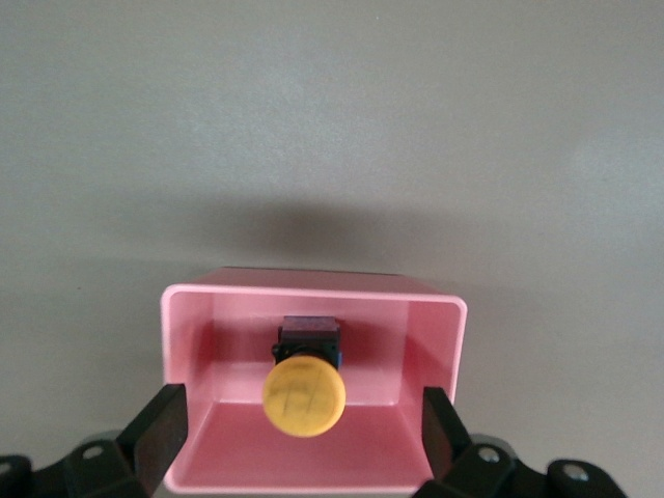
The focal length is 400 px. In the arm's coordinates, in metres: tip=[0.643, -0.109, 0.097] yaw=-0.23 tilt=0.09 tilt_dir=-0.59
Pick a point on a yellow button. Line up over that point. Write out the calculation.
Yellow button: pixel (302, 396)
Going straight down, the gripper lands at: (306, 372)
Error right in the image ≈ -0.002 m
Error up in the image ≈ -0.011 m
Image right, in the arm's axes = (cos(yaw), sin(yaw)) = (cos(-0.23), sin(-0.23)) = (0.974, -0.228)
Image up, in the arm's axes = (-sin(yaw), cos(yaw)) = (0.228, 0.974)
Move = error right × image right + error up × image up = -0.002 × (0.974, -0.228) + (-0.011) × (0.228, 0.974) = (-0.004, -0.010) m
Goal = tip + move = (0.643, -0.109) + (-0.004, -0.010) = (0.639, -0.119) m
Distance to move = √((-0.004)² + (-0.010)²) = 0.011 m
Lined up before the move (within 0.02 m)? 0.011 < 0.02, so yes
